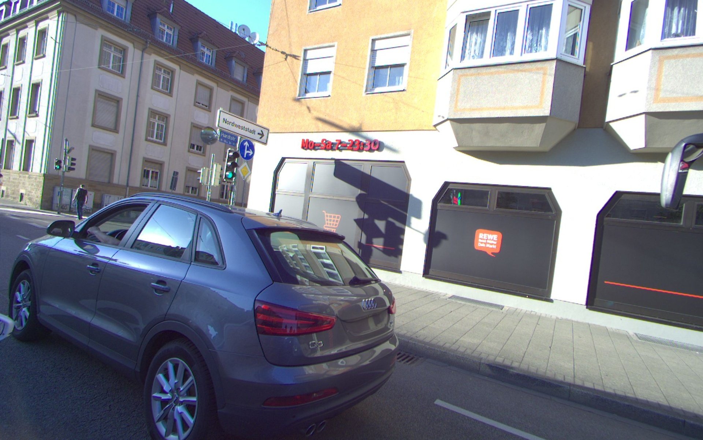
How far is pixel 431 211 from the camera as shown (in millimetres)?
9502

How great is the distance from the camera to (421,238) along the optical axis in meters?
9.58

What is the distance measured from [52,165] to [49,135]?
1620mm

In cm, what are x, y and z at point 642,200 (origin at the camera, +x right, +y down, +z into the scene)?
(592, -57, 738)

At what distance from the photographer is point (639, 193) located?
7406 millimetres

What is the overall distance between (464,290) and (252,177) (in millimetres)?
8033

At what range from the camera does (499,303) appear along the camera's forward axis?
860 cm

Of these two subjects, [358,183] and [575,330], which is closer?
[575,330]

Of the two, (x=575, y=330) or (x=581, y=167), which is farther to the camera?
(x=581, y=167)

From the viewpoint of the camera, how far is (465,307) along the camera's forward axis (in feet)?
26.2

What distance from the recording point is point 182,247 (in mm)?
3087

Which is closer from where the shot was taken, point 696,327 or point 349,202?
point 696,327

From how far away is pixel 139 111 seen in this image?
24866 mm

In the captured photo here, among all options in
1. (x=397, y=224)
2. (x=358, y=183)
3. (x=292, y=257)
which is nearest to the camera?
(x=292, y=257)

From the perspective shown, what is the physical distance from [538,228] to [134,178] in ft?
84.8

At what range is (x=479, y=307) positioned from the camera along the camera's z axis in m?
8.07

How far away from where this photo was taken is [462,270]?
9111mm

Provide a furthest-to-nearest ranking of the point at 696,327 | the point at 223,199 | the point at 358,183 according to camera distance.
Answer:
the point at 223,199, the point at 358,183, the point at 696,327

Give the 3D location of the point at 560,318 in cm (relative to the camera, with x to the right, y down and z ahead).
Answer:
(450, 185, 787)

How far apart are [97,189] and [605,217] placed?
26.9m

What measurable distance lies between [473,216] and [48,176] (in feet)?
79.0

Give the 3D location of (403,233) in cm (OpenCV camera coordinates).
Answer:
(138, 11, 993)

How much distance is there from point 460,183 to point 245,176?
6.07 meters
